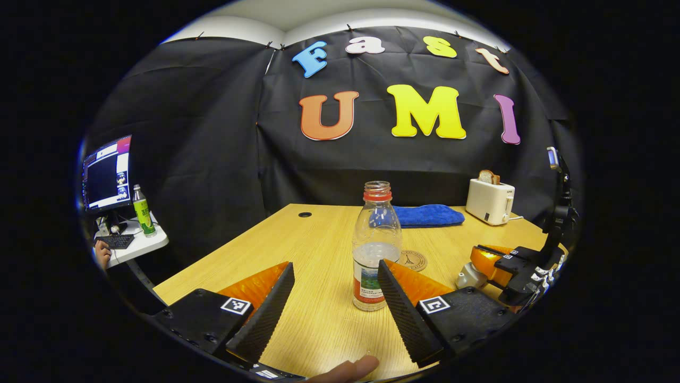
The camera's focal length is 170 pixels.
1. depth from camera for the folded blue towel seen at (429, 214)
It's roughly 532 mm from the lens.
2. Of the white teapot seen at (468, 276) and the wooden table seen at (319, 234), which one is farther from the camera?
The wooden table, I'd say.
3. Estimate depth: the round coaster seen at (413, 260).
329 mm.
4. Tell me the distance between the camera and the spot at (246, 283).
Somewhere near 91 mm.
5. Of the two, the spot at (387, 174) and the spot at (320, 315), which is closest to the camera?
The spot at (320, 315) is in front.
6. Camera distance of the spot at (256, 116)?
Roughly 743 mm from the viewpoint.
